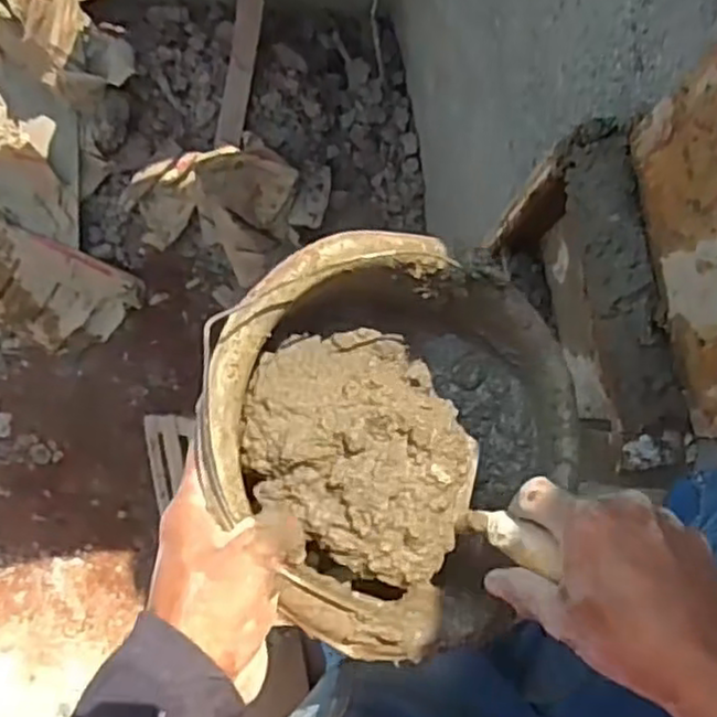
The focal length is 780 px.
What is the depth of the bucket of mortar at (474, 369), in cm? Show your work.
Opposite edges: (390, 230), (390, 661)
Real size: about 27.5 cm
Size in pixels = 661 - 230 = 431 px
Distance = focal length * real size / size in pixels = 780 * 27.5 / 431 = 49.8 cm
